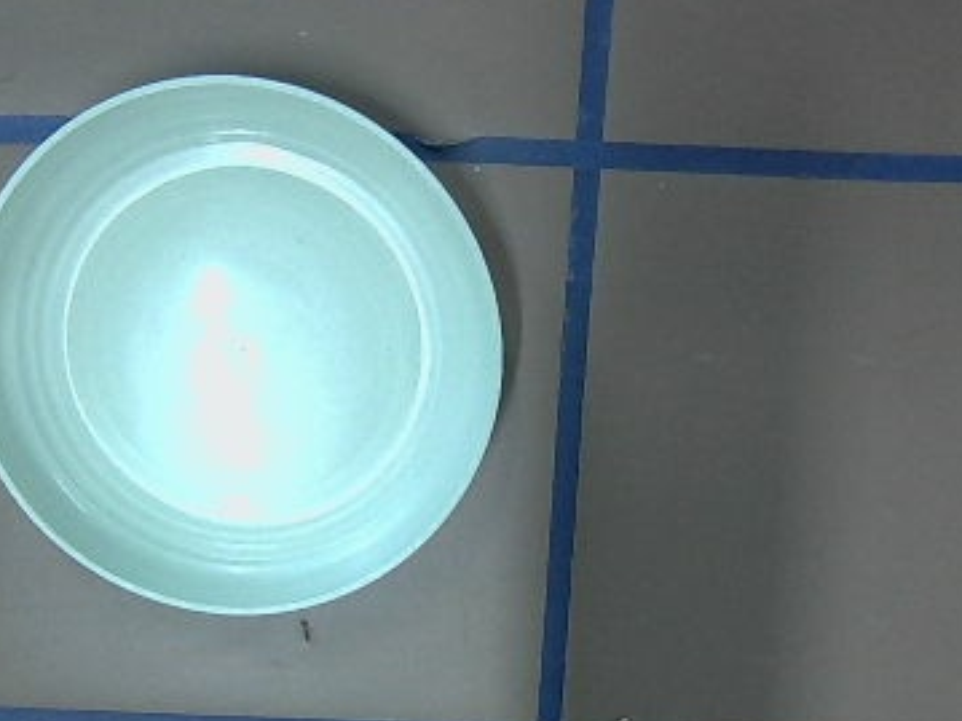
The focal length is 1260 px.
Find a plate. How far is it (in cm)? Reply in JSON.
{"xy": [234, 352], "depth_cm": 47.3}
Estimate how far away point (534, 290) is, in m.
0.472
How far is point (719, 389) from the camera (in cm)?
48.2
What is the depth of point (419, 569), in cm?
50.0
